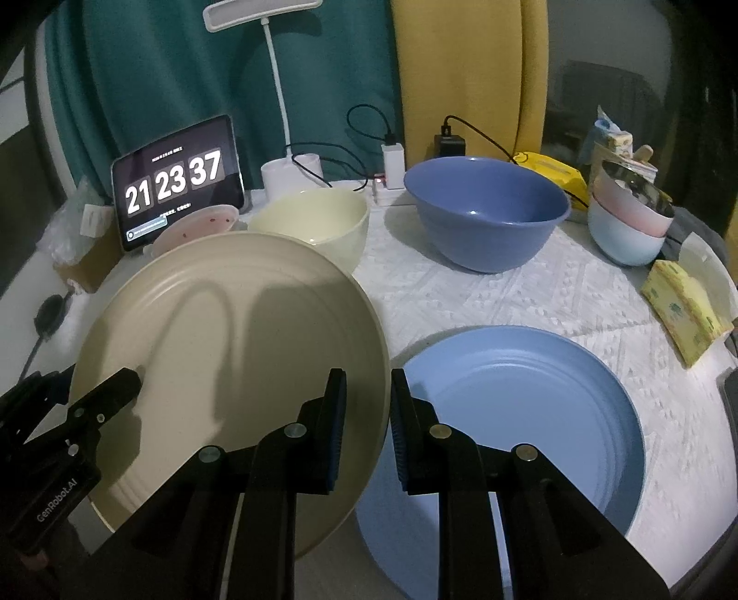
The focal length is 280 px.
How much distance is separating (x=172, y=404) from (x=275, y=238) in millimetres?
116

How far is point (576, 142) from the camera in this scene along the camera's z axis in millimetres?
512

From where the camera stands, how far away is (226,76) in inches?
12.75

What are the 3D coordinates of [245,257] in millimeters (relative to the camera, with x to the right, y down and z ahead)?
(-74, -27, 165)

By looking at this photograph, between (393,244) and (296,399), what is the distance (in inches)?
8.99

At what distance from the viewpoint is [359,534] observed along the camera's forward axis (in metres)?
0.123

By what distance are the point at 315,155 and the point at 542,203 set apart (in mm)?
318

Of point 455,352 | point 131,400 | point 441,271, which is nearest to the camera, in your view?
point 131,400

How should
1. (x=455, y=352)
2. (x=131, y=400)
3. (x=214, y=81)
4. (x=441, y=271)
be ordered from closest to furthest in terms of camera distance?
(x=131, y=400), (x=455, y=352), (x=441, y=271), (x=214, y=81)

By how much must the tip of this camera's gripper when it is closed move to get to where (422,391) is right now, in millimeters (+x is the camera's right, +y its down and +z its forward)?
(36, 22, 48)

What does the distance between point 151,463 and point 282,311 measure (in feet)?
0.399

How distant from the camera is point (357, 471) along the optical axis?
0.097 m

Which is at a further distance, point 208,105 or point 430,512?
point 208,105

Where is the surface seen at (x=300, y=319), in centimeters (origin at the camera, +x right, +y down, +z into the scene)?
(-3.4, 0.9, 14.9)

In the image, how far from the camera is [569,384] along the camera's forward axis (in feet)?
0.533

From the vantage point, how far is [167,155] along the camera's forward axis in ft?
1.114

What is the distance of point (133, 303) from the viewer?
145mm

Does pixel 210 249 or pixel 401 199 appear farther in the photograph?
pixel 401 199

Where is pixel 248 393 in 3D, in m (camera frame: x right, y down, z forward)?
(-0.061, 0.047, 0.134)

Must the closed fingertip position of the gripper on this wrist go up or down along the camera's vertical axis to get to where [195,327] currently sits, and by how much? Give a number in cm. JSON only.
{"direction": "up", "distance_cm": 2.1}

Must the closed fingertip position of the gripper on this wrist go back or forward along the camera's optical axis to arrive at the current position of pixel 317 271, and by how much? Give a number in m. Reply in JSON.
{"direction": "forward", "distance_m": 0.021}

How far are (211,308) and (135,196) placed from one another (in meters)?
0.391

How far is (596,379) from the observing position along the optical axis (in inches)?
5.94

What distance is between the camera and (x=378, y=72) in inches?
13.08

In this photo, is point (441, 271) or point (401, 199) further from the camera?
point (401, 199)

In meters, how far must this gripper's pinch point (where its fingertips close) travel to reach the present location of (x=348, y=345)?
0.019

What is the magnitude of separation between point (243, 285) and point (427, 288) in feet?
0.546
